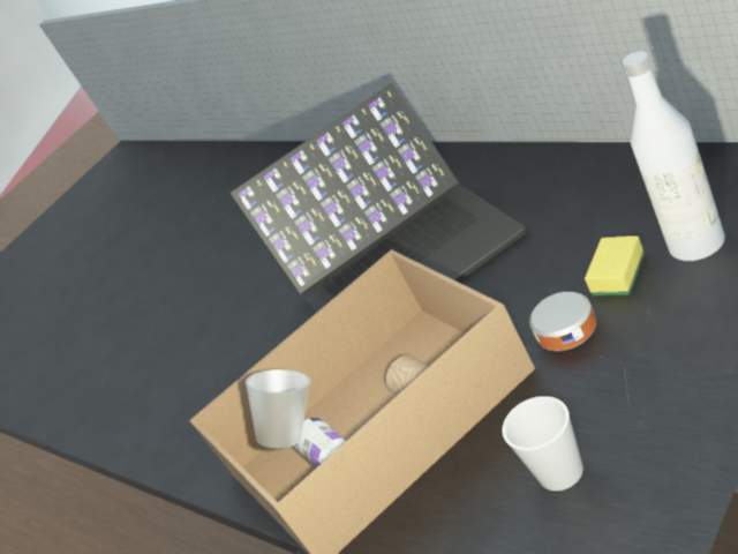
### distance from camera to the laptop @ (370, 203) in metres? A rough figure will do. Digits only.
1.8

### distance from camera to the bottle @ (671, 167) in metres? A rough figure will do. Digits only.
1.3

### distance from camera to point (160, 223) in metres? A rough figure will do. Digits only.
2.2

### distance from camera to the can @ (563, 321) in metres? A rough figure will do. Digits only.
1.4

### distance from camera to the sponge @ (615, 266) in metres? A rough figure will do. Digits only.
1.4

### distance from camera to point (338, 424) in metres? A rough figure will do. Digits only.
1.5

